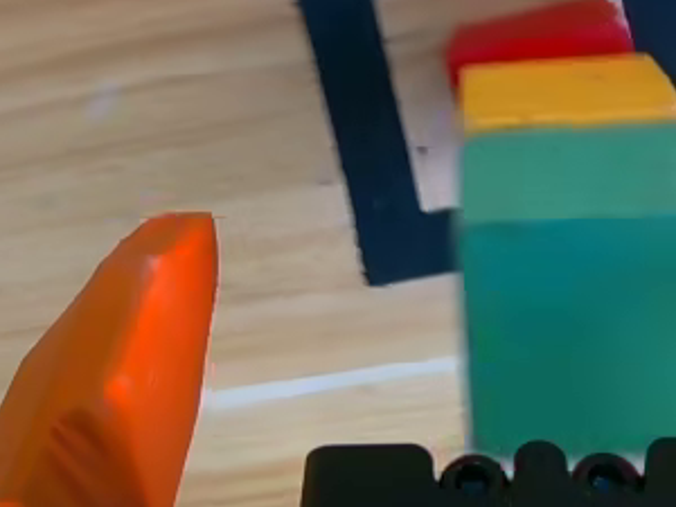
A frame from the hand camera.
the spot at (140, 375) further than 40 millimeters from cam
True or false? True.
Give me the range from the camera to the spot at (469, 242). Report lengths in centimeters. I'd estimate 11.6 centimeters.
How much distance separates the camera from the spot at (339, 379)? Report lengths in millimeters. Estimated at 275 millimeters.
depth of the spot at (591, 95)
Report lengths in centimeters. Depth: 16.0 centimeters.
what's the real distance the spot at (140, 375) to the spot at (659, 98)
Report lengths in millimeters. About 105 millimeters.
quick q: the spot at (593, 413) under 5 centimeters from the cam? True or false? False.
